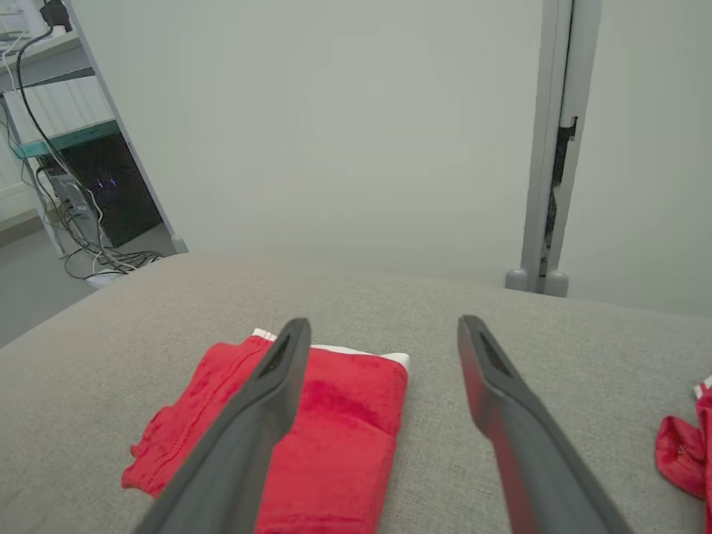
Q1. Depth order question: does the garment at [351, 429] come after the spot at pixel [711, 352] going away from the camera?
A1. no

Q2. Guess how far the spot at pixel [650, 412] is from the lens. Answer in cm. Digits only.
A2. 24.3

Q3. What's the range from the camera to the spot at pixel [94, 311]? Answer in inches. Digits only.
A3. 20.9

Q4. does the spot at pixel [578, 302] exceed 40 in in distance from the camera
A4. no

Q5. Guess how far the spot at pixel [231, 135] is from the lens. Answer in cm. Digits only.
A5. 85.5

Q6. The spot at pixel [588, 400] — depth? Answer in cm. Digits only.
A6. 26.0

